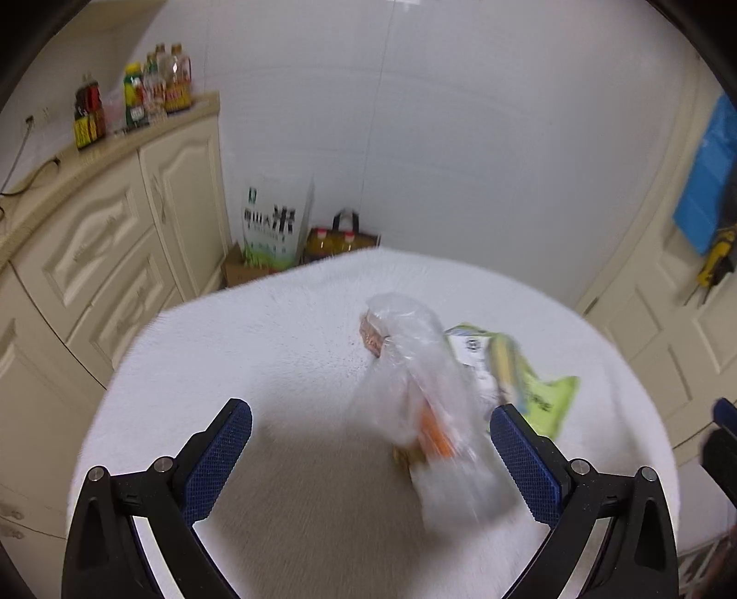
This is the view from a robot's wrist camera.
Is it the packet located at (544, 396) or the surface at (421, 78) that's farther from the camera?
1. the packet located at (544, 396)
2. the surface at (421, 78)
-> 2
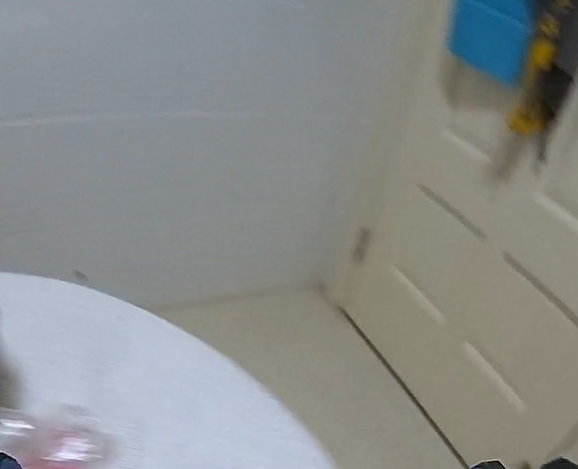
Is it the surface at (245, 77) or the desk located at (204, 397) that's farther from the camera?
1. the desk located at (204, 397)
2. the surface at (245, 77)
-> 2
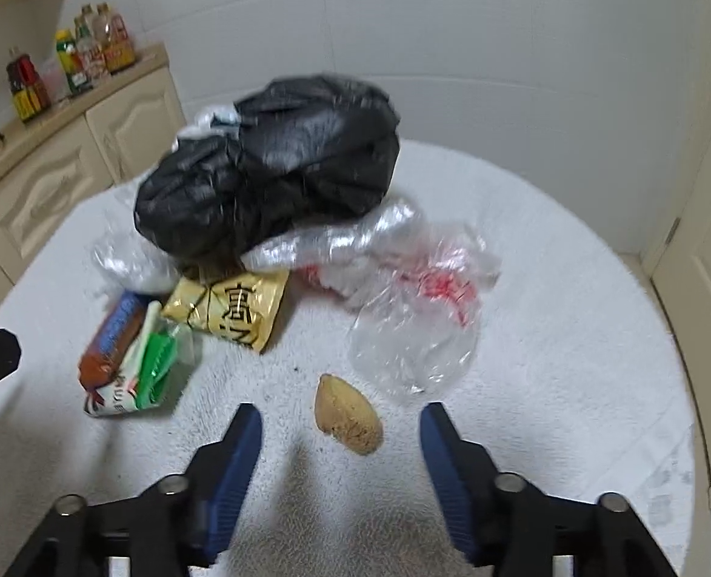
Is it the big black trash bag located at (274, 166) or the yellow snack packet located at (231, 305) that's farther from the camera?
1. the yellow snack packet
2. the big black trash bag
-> 1
